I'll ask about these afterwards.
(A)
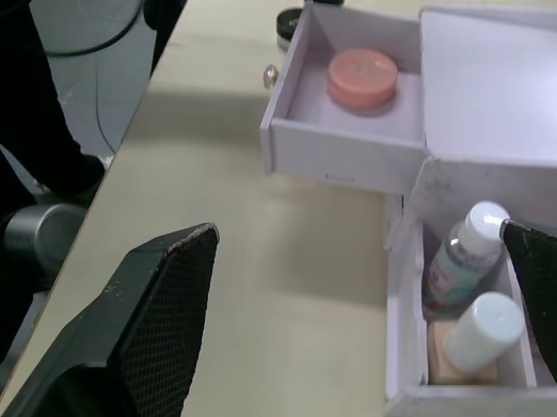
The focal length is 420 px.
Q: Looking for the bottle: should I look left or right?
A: right
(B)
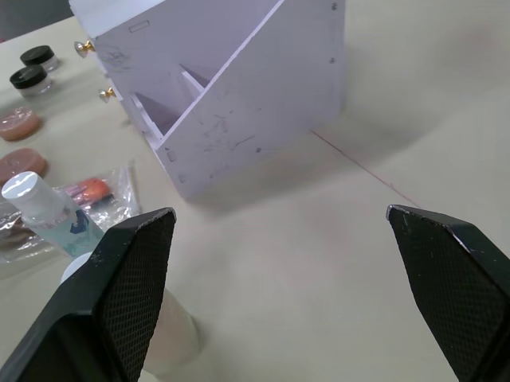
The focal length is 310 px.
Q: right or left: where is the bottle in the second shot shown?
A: left
